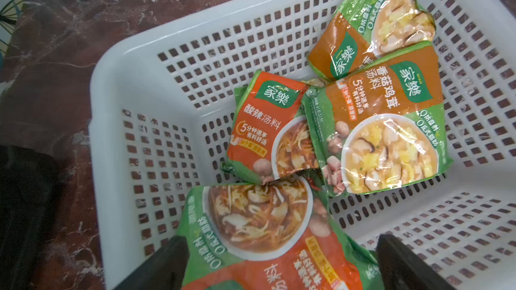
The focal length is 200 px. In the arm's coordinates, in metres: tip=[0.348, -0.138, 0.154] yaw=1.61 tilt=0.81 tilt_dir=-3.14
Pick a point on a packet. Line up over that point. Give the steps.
Packet: pixel (376, 123)
Spot straight below the gripper: (278, 226)
Offset right in the image: about 0.102 m
Offset up in the image: about 0.090 m
Image right, in the arm's axes = (cos(yaw), sin(yaw)) = (cos(1.61), sin(1.61)) = (-0.039, 0.999)
Image up, in the arm's axes = (-sin(yaw), cos(yaw)) = (-0.999, -0.039)
Move = offset right * image right + offset up * image up = 0.102 * (-0.039, 0.999) + 0.090 * (-0.999, -0.039) = (-0.094, 0.098) m
Target = tip + move = (0.348, -0.138) + (-0.094, 0.098) = (0.254, -0.040) m
Length of the move = sqrt((-0.094)^2 + 0.098^2) = 0.136 m
Lined up before moving (within 0.02 m)? 0.136 >= 0.02, so no
